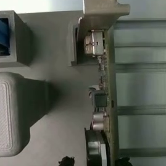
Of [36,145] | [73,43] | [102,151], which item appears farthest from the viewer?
[36,145]

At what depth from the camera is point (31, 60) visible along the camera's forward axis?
0.223 m

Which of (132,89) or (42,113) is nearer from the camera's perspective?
(42,113)

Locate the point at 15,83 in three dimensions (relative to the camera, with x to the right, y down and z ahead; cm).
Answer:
(-2.3, 0.0, 8.3)

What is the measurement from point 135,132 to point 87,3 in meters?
0.159

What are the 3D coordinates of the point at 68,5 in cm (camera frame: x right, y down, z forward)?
(-1.3, -7.1, 22.8)

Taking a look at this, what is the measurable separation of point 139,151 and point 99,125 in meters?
0.095

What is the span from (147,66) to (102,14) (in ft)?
0.457

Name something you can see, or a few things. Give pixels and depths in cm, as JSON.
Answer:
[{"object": "gpu", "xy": [102, 103], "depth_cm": 15.0}]

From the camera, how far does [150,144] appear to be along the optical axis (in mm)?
228

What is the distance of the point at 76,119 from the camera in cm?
22.4

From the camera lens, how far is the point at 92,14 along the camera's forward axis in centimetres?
10.1

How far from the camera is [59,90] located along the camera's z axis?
22.4 centimetres

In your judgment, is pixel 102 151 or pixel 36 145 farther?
pixel 36 145

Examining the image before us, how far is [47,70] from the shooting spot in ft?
0.734

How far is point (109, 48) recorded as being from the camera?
146 mm

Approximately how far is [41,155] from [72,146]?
1.18 inches

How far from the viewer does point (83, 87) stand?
0.224 meters
